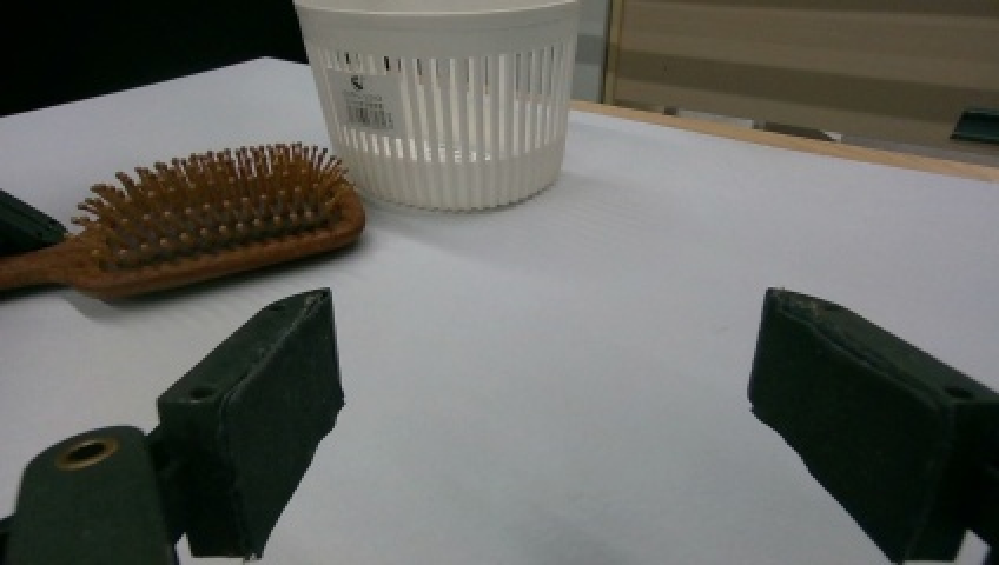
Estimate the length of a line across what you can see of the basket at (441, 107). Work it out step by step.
Actual size ≈ 13.5 cm
Edge pixels: (321, 105), (569, 105)
Apparent size = 569 − 321 = 248 px
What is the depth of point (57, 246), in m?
0.235
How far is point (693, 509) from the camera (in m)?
0.140
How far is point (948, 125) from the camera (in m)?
1.103
